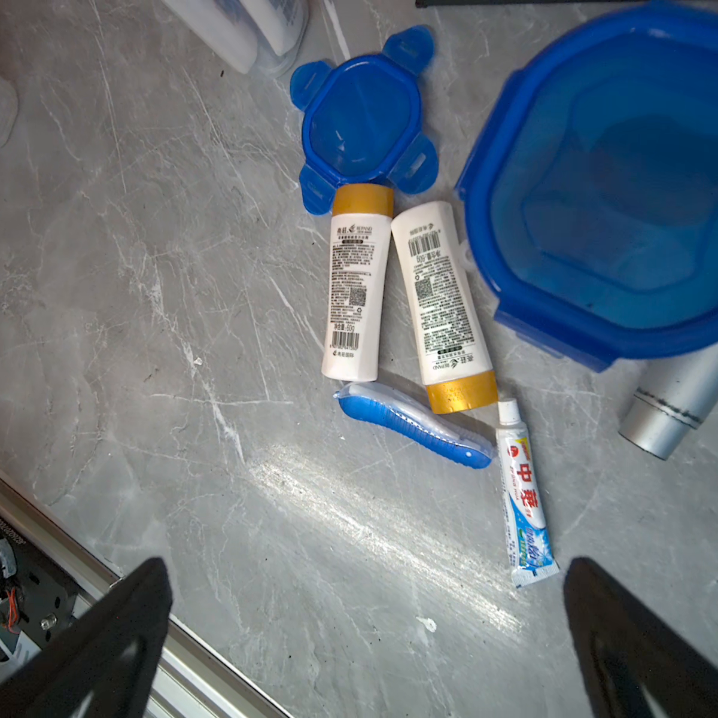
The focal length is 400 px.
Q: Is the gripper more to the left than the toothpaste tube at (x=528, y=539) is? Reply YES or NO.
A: YES
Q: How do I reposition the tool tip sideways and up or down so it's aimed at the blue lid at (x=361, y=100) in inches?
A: 0.2 inches to the left and 4.2 inches up.
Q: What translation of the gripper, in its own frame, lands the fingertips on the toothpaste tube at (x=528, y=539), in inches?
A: Using the gripper's own axes, the move from the fingertips to the toothpaste tube at (x=528, y=539) is 3.7 inches to the right, 4.4 inches down and 4.1 inches forward.
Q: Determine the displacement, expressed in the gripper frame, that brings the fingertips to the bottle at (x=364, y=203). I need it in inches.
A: Looks like 0.1 inches to the left, 2.0 inches up and 8.2 inches forward.
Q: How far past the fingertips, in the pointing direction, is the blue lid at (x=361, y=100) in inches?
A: 9.9 inches ahead.
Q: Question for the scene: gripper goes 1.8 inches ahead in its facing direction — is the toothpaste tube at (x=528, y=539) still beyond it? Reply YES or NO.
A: YES
